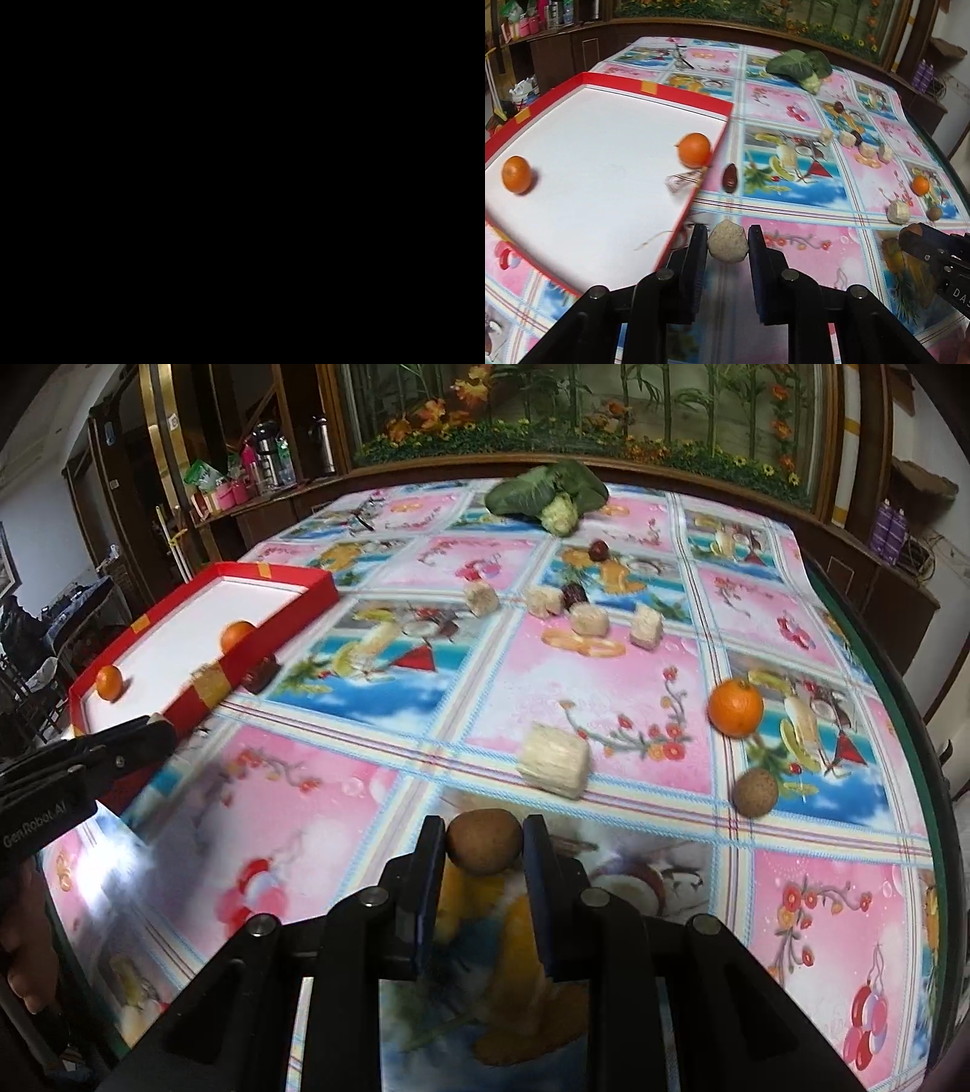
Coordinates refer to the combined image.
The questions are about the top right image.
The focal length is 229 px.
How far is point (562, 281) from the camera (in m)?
0.116
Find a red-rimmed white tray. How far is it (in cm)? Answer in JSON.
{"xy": [641, 90], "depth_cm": 28.7}
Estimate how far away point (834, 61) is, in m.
1.082
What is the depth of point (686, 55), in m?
0.464
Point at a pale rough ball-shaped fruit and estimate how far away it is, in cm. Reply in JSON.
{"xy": [728, 246], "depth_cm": 10.7}
